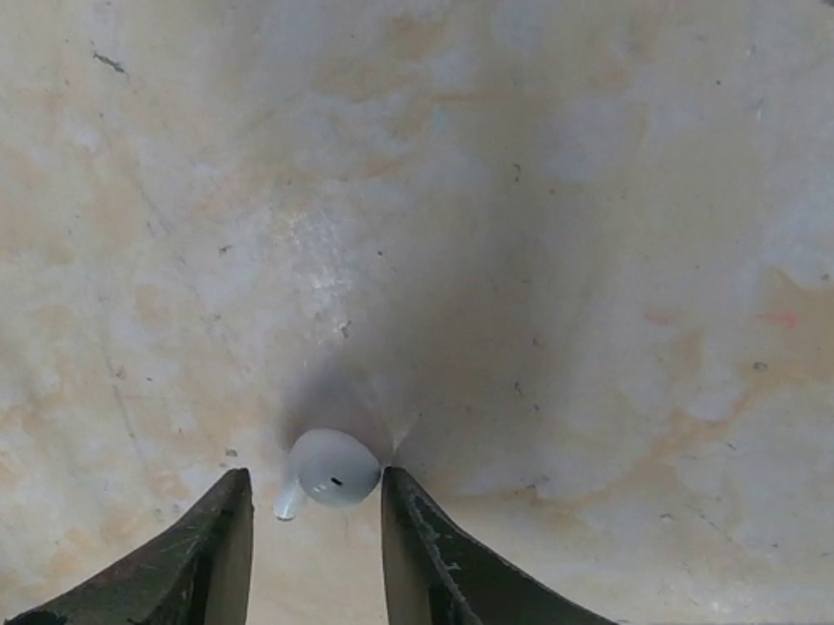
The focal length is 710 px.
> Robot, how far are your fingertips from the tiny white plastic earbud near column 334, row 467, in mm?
Approximately 5 mm.
